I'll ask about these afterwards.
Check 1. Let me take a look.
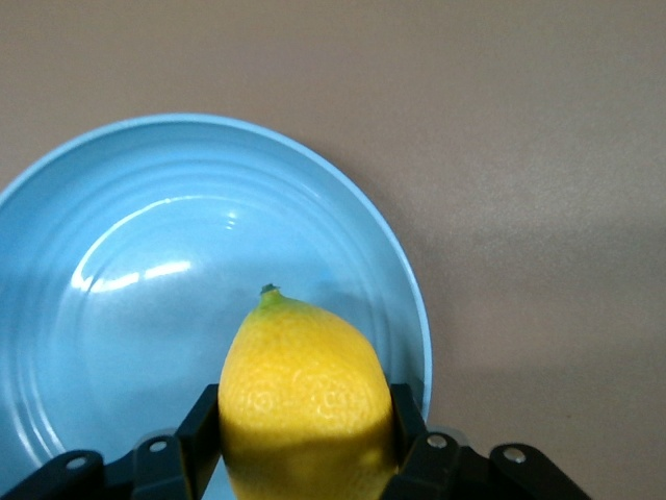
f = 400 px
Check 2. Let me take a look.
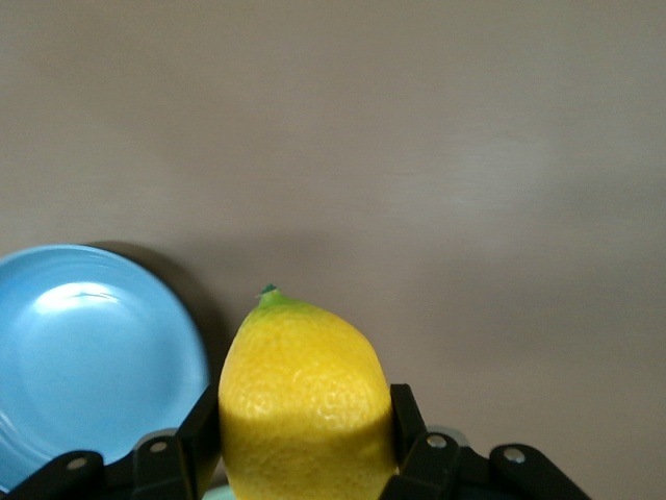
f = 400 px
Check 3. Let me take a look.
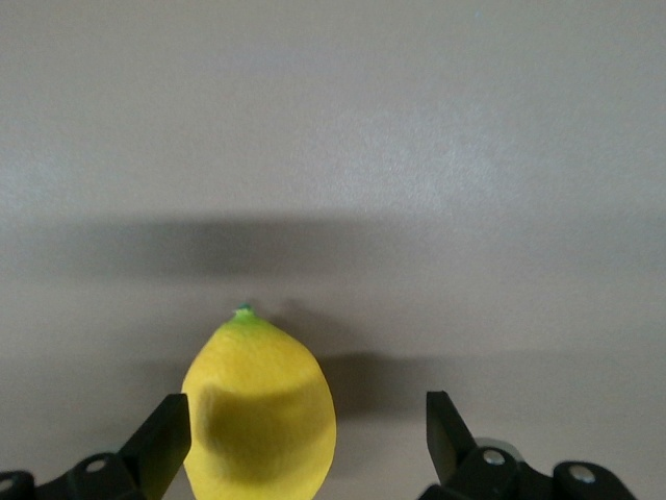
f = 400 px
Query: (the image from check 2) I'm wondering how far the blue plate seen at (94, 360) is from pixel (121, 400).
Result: ~3.6 cm
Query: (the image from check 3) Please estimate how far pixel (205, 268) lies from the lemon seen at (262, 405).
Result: ~7.1 cm
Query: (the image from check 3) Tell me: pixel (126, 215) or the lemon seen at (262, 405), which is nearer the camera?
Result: the lemon seen at (262, 405)
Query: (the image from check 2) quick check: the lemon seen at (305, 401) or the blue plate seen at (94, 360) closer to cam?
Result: the lemon
